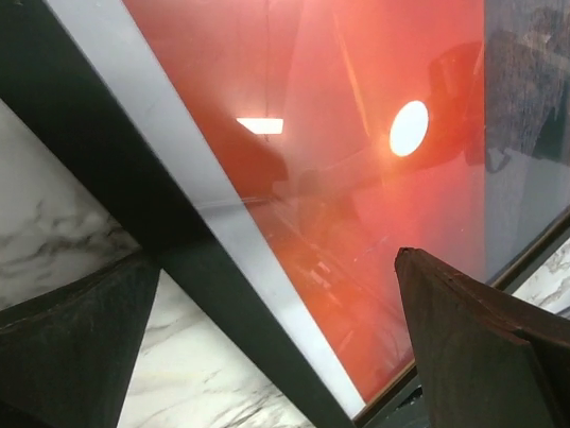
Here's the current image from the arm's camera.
Query: Depth difference? point <300, 332> vs. point <92, 242>.
Result: About 84 mm.
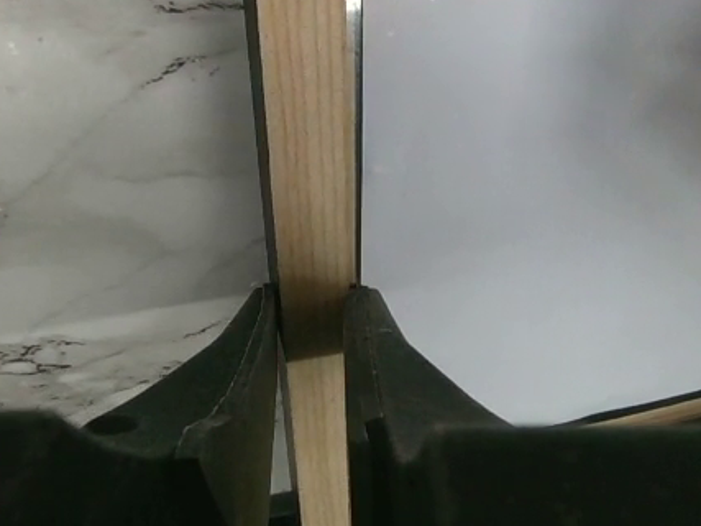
Query: Depth difference? point <496, 222> vs. point <281, 145>.
Result: About 50 mm.
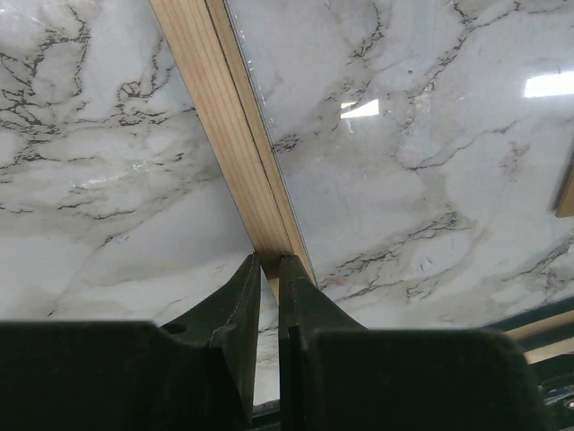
Query: Depth difference? point <396, 78> vs. point <295, 401>.
Result: About 83 mm.
